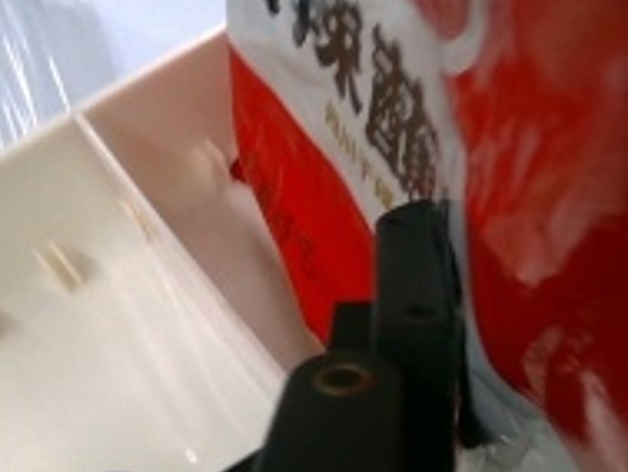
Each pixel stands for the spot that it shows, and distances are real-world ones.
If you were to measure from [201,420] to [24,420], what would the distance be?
1.75 inches

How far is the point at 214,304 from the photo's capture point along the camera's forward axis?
20.3 centimetres

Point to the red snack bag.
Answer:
(400, 61)

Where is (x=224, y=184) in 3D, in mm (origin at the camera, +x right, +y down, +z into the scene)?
(-26, -15, 219)

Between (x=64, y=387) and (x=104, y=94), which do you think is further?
(x=64, y=387)

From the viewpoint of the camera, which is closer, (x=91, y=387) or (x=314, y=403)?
(x=314, y=403)

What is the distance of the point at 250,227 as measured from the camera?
214 mm

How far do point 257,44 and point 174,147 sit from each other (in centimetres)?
5.4

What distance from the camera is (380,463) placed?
6.1 centimetres

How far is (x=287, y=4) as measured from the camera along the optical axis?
0.421ft

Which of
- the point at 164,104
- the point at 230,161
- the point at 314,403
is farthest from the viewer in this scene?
the point at 230,161

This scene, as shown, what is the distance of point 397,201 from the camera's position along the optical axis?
0.102 metres

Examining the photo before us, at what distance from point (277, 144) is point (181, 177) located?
0.168 feet

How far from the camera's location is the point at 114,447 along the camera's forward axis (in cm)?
19.1

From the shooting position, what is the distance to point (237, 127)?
192mm

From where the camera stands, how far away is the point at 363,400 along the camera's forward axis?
6.9 centimetres

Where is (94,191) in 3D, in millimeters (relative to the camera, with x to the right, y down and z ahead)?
(-56, -12, 194)
